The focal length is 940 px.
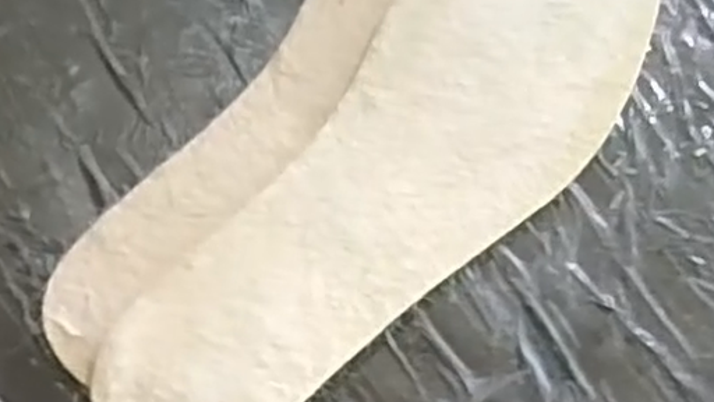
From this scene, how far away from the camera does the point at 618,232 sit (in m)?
0.354

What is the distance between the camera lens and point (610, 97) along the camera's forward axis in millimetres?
356

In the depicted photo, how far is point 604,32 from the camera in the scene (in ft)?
1.178

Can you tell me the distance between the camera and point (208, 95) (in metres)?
0.367

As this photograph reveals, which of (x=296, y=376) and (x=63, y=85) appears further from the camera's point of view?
(x=63, y=85)

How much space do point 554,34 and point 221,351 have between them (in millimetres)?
172

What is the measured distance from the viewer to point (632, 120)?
362 mm

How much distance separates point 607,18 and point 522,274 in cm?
10.4

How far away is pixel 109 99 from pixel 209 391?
0.121 metres

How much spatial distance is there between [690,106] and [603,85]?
38 millimetres

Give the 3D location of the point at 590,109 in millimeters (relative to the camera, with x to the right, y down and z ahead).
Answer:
(89, -35, 355)

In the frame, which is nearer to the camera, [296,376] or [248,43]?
[296,376]

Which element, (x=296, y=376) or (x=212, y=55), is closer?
(x=296, y=376)

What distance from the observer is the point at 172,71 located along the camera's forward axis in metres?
0.371

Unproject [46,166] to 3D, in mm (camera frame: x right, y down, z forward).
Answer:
(-118, -13, 363)

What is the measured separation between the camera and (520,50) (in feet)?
1.172

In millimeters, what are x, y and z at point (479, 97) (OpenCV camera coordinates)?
(46, -39, 355)

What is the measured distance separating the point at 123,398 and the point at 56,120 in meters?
0.111

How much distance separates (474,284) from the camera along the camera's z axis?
34.9cm

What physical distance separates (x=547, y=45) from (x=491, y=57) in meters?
0.022

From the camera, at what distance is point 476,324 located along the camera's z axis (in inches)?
13.60
